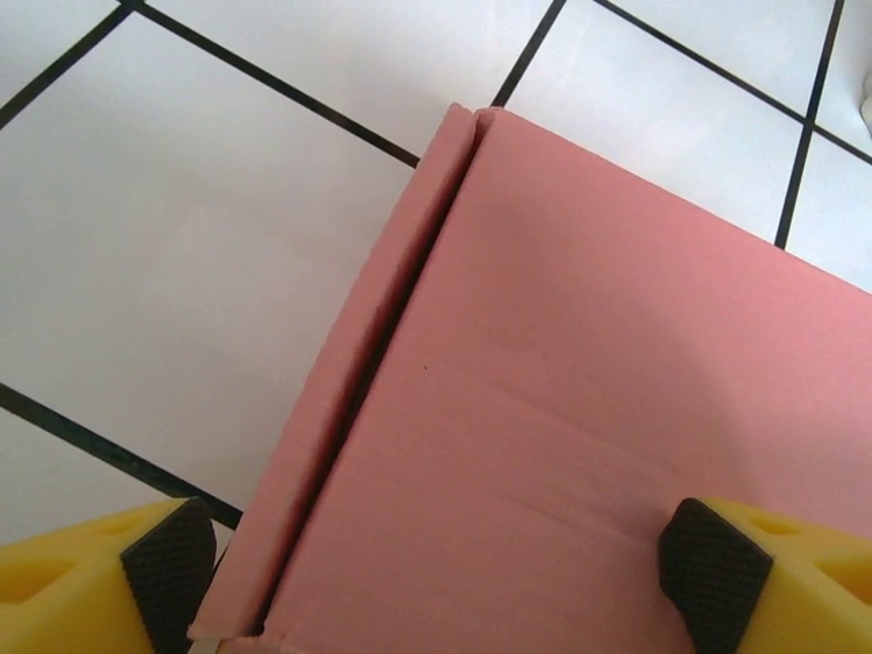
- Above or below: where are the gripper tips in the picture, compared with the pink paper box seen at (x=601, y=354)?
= below
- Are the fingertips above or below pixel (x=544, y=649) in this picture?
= above
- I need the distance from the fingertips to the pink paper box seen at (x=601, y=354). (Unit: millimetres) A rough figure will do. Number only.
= 41
